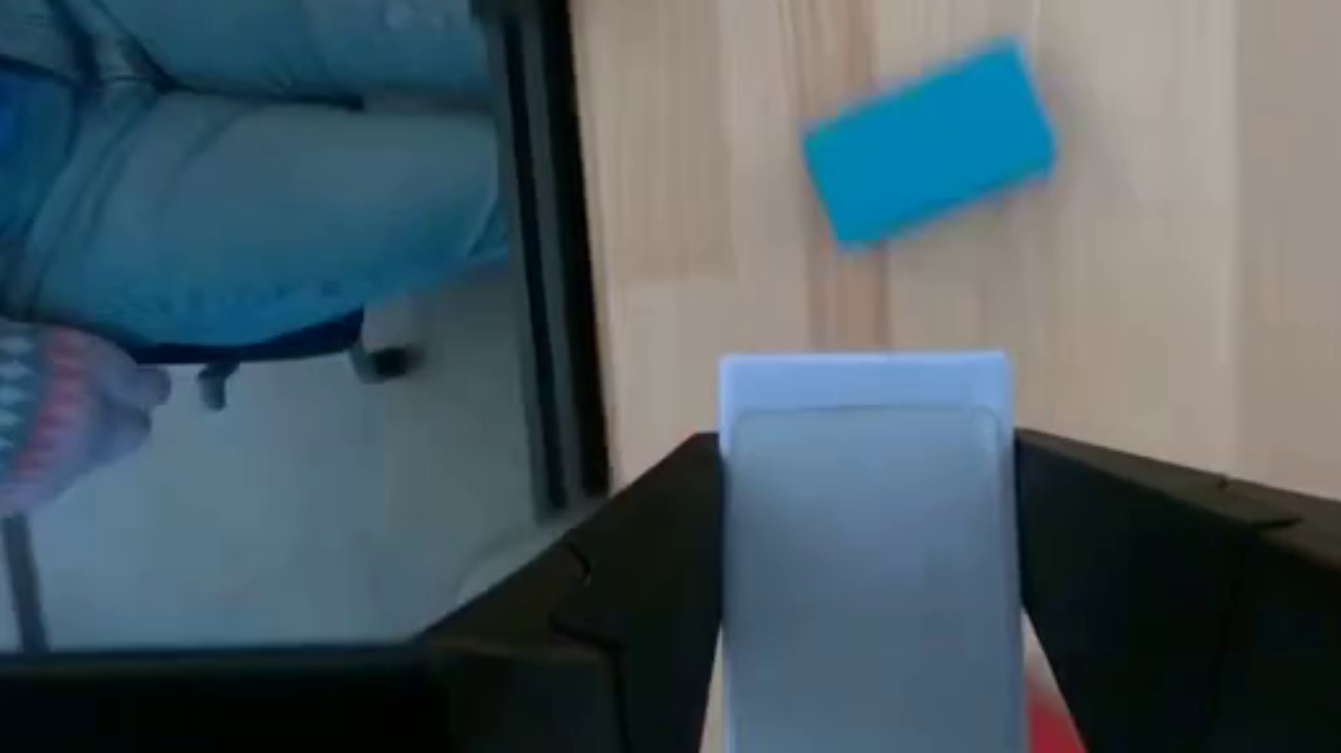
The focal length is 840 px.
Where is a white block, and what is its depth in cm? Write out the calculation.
Location: (870, 545)
Endpoints: (726, 578), (1017, 572)
Size in the image = √((1017 − 726)² + (578 − 572)²) = 291 px
Physical size ≈ 3.2 cm
Distance from the camera = focal length × physical size ÷ size in the image = 840 × 3.2 ÷ 291 = 9.2 cm
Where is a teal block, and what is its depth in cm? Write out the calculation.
Location: (932, 140)
Endpoints: (816, 195), (1041, 98)
Size in the image = √((1041 − 816)² + (195 − 98)²) = 245 px
Physical size ≈ 6.3 cm
Distance from the camera = focal length × physical size ÷ size in the image = 840 × 6.3 ÷ 245 = 21.6 cm
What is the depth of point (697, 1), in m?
0.25
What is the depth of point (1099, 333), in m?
0.23
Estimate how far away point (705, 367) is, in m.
0.26
